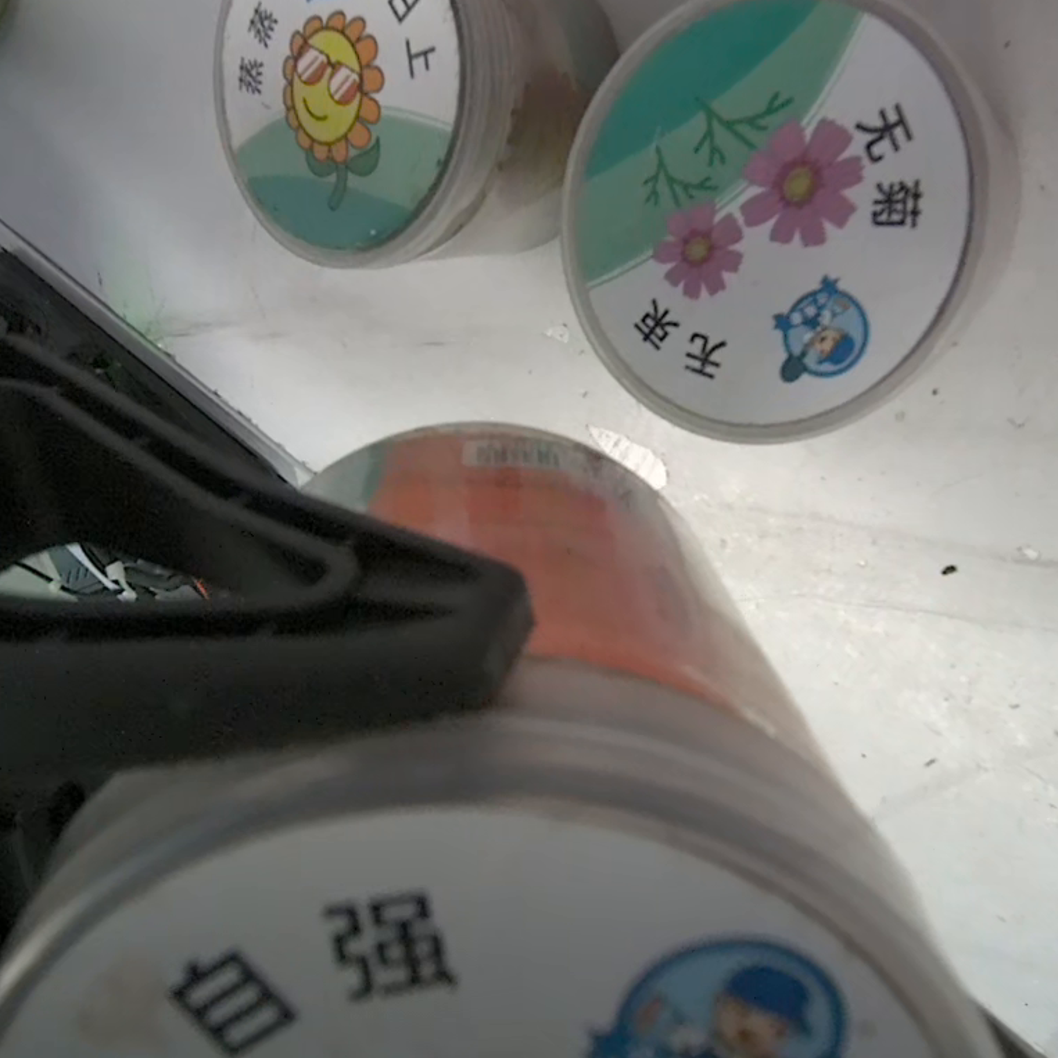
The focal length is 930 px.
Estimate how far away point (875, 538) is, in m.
0.268
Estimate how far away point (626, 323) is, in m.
0.202
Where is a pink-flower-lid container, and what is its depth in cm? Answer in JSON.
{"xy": [788, 193], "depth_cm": 17.9}
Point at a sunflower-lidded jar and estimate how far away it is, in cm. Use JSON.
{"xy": [418, 54], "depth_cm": 21.5}
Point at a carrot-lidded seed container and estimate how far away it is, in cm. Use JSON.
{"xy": [473, 1030], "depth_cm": 6.0}
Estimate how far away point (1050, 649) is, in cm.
25.1
